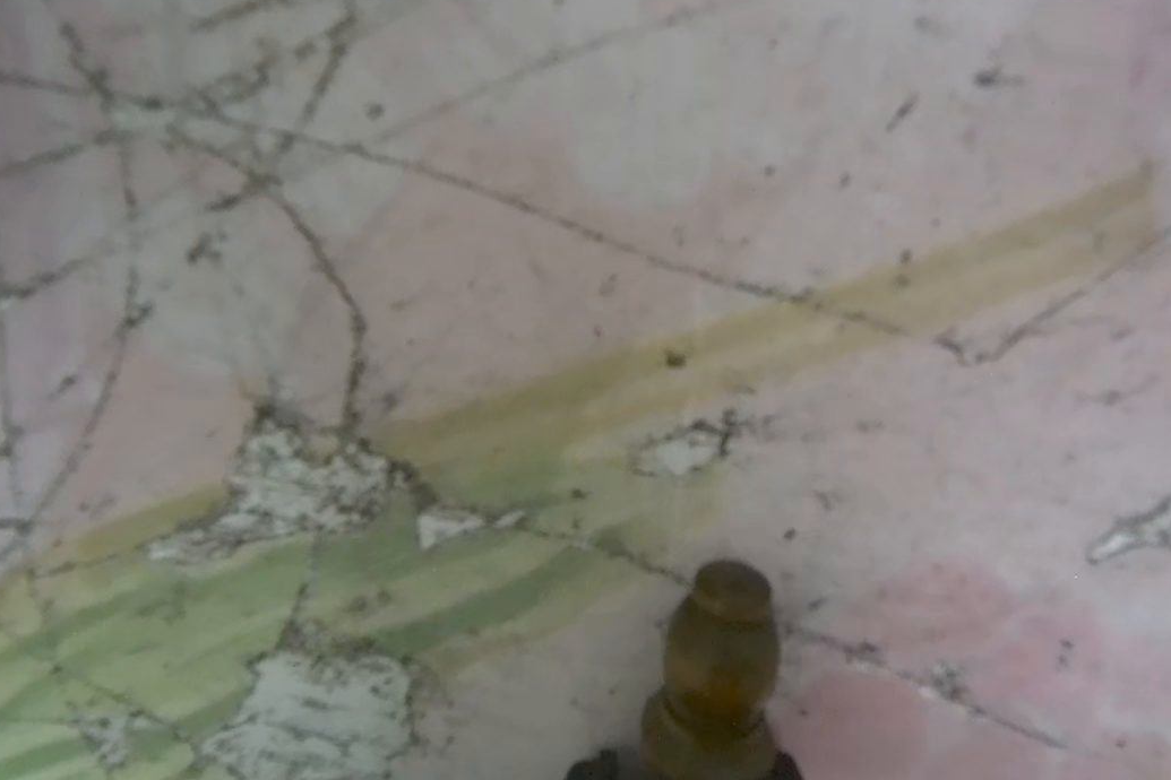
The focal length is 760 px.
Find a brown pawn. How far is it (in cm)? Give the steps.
Pixel: (705, 733)
Edge pixels: (645, 759), (765, 778)
Size in pixels = √((765 − 645)² + (778 − 759)²) = 121 px
Real size ≈ 1.3 cm
Distance from the camera = focal length × real size / size in pixels = 760 × 1.3 / 121 = 8.2 cm
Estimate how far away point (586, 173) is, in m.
0.074
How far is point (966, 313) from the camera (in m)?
0.078
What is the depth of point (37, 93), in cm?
7.2
